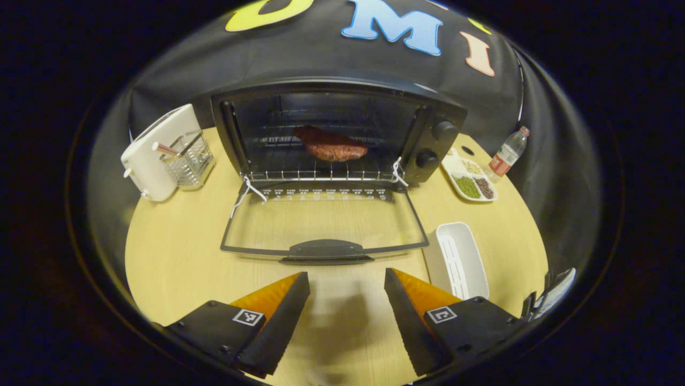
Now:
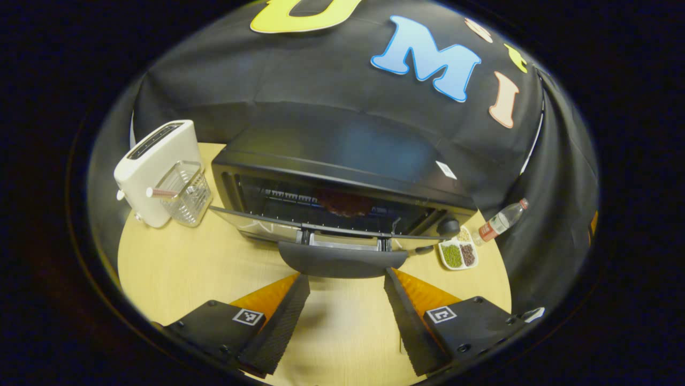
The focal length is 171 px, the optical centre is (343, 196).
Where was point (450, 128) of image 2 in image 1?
[436, 79]
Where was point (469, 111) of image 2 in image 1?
[447, 63]
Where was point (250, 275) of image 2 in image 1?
[252, 233]
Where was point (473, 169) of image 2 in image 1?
[471, 118]
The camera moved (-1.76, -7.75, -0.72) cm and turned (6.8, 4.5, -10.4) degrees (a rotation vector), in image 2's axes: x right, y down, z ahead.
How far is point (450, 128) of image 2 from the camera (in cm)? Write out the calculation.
Same point in image 1: (436, 79)
Lens distortion: too large to triangulate
Depth ≈ 49.3 cm
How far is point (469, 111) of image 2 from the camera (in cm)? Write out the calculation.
Same point in image 1: (447, 63)
Lens distortion: too large to triangulate
Depth ≈ 43.0 cm
